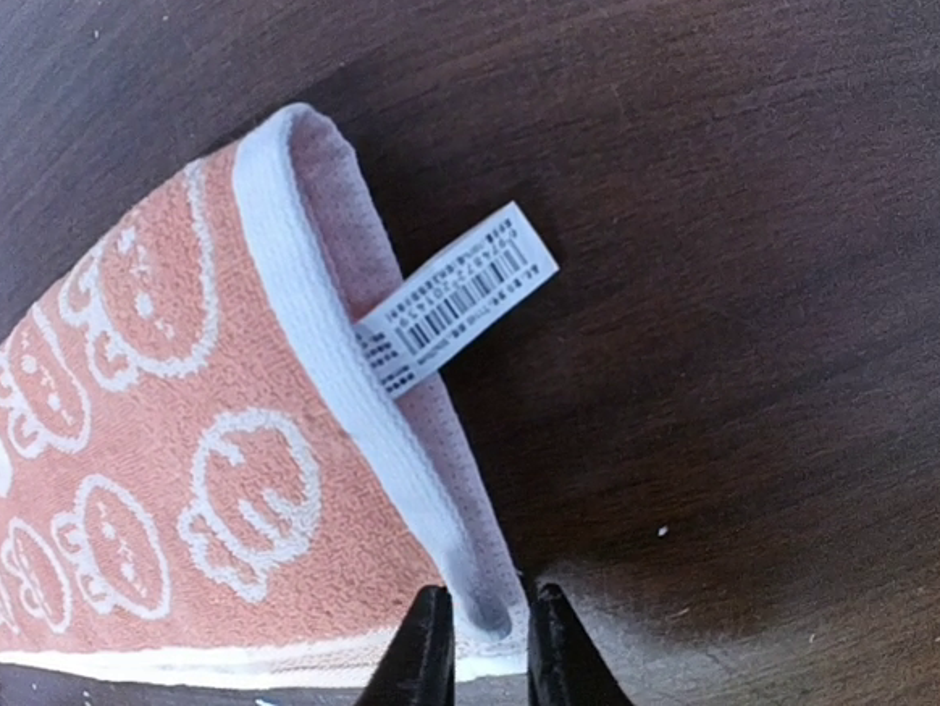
If I pad the canvas so the orange towel at pixel x=202, y=500 ends up centred, which side needs the extra padding, left or right?
Left.
To hold on to the orange towel at pixel x=202, y=500 for as long as possible while panning, which way should the camera go, left or right?
Left.
